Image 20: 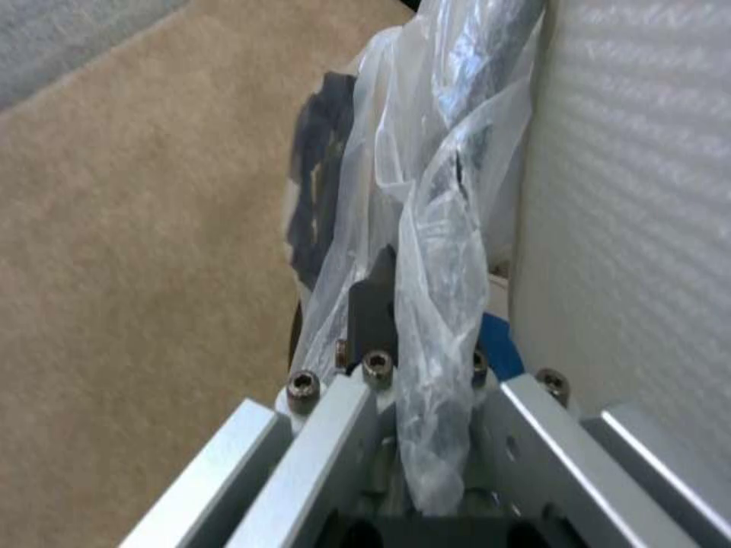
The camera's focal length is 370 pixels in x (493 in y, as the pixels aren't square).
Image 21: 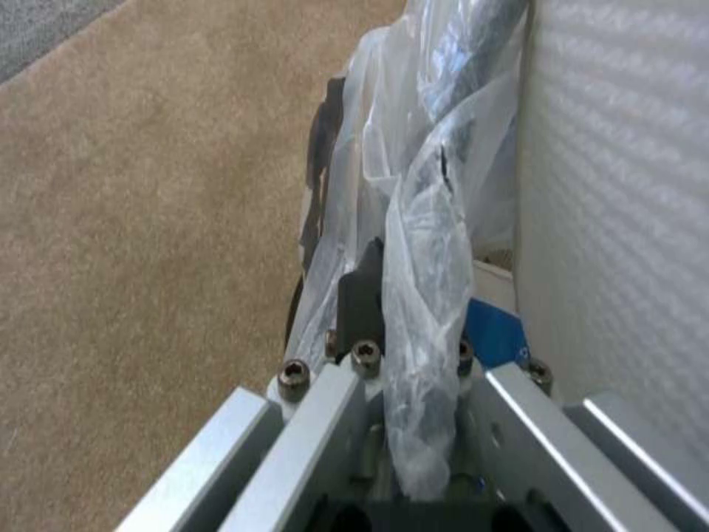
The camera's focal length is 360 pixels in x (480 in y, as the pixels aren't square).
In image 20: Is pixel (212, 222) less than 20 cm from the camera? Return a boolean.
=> false
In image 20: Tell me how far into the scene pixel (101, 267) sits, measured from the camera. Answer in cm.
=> That's 38.8 cm.
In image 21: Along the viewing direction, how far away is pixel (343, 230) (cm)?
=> The depth is 16.5 cm.
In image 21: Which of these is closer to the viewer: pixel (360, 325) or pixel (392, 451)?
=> Pixel (392, 451) is closer to the camera.
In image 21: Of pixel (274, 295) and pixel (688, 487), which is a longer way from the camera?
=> Pixel (274, 295).
